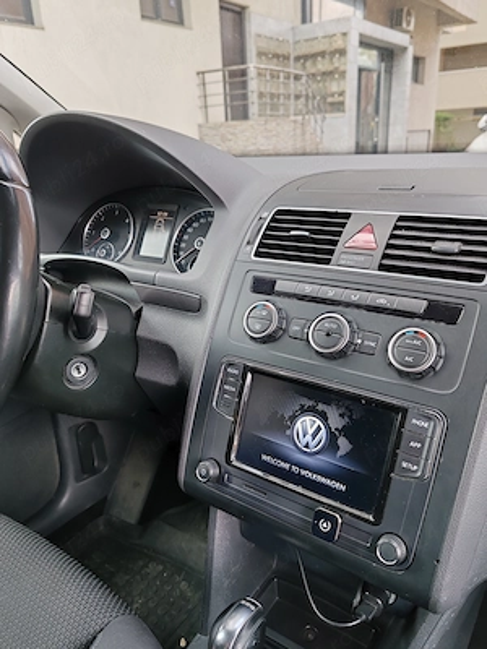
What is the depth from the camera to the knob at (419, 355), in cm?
39.9
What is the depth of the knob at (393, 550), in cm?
38.8
